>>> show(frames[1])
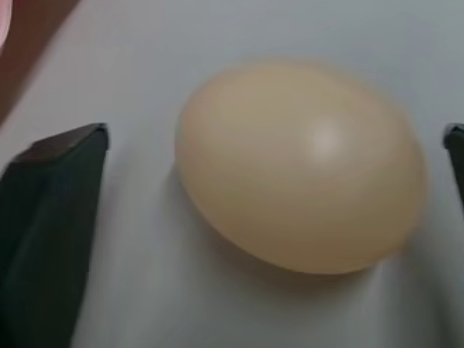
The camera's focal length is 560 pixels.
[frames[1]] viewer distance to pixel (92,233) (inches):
4
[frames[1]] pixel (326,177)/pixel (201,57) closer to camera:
pixel (326,177)
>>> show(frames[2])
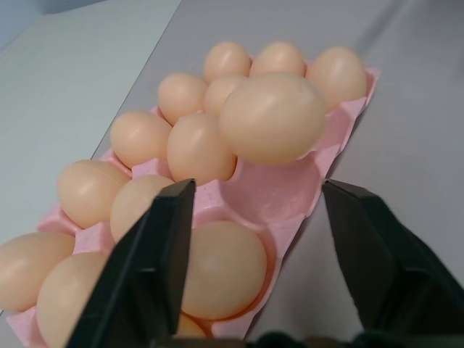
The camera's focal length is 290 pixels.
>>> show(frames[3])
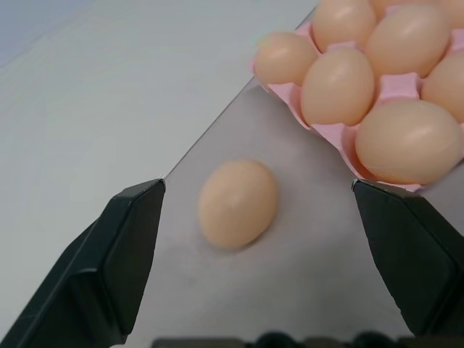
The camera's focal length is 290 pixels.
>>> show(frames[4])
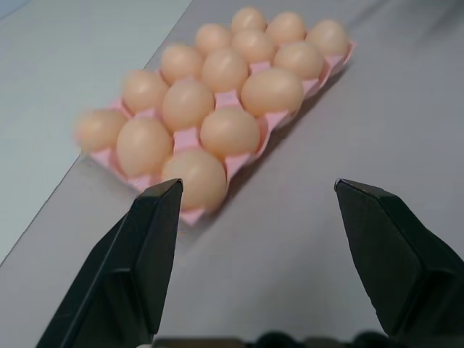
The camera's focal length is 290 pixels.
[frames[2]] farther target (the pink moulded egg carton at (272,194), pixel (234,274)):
pink moulded egg carton at (272,194)
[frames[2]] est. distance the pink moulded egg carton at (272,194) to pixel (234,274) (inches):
2
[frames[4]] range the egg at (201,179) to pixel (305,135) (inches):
4
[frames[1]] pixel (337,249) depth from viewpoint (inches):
4
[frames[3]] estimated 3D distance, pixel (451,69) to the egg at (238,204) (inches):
4
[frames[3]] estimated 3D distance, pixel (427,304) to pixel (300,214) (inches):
4
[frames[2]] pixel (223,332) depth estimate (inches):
4
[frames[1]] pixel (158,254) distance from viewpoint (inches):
5
